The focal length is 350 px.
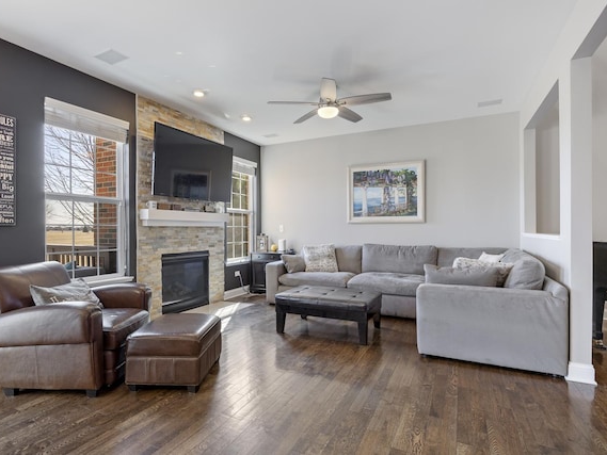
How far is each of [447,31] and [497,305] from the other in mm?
2233

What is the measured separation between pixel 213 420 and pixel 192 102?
12.0ft

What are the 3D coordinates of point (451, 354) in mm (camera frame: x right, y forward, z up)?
(1261, 2995, -1083)

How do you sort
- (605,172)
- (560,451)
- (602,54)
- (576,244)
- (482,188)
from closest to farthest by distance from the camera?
(560,451), (576,244), (602,54), (605,172), (482,188)

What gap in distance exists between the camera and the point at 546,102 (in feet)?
11.6

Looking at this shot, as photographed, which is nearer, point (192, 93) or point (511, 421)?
point (511, 421)

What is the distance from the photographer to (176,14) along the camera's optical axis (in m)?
2.54

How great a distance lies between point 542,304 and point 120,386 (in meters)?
3.22

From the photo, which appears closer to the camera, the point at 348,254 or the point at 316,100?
the point at 316,100

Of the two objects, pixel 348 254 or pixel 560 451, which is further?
pixel 348 254

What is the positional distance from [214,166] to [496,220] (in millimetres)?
4046

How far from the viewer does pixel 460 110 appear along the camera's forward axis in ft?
15.5

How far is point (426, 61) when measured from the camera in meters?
3.31

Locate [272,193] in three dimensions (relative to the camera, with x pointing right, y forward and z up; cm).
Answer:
(-59, 648, 64)

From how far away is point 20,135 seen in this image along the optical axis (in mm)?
2959

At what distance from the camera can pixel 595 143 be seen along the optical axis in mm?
4184

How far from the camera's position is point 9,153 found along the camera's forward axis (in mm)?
2869

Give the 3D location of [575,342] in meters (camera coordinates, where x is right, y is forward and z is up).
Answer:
(2.02, 2.64, -0.86)

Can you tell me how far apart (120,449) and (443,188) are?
4924mm

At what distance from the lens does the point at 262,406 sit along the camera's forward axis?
7.27 ft

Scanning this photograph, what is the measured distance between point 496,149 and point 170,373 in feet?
16.0

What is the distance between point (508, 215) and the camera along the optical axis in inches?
192

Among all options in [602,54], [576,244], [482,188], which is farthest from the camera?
[482,188]
